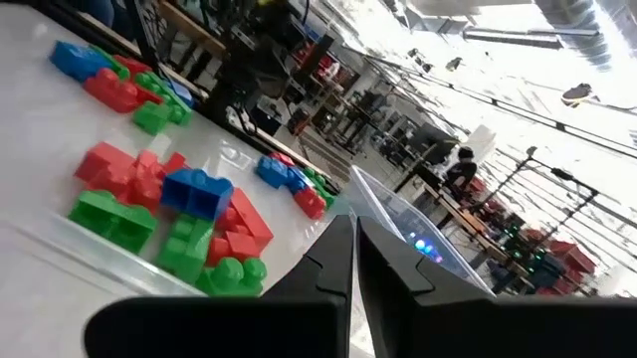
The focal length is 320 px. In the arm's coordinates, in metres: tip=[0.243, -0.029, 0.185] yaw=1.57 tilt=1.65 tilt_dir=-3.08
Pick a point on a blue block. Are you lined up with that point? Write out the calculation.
Blue block: pixel (195, 193)
Where the gripper would land if lowered vertically: below the picture
Gap right in the picture ≈ -0.073 m
Gap up in the picture ≈ 0.206 m
Picture right, in the arm's axes = (cos(yaw), sin(yaw)) = (cos(1.57), sin(1.57)) = (0.001, 1.000)
Picture up, in the arm's axes = (-sin(yaw), cos(yaw)) = (-1.000, 0.001)
Move = gap right * picture right + gap up * picture up = -0.073 * (0.001, 1.000) + 0.206 * (-1.000, 0.001) = (-0.206, -0.073) m
Target = tip + move = (0.243, -0.029) + (-0.206, -0.073) = (0.037, -0.102) m
Length of the move = sqrt((-0.206)^2 + (-0.073)^2) = 0.219 m
Lined up (within 0.02 m)? 0.219 >= 0.02, so no
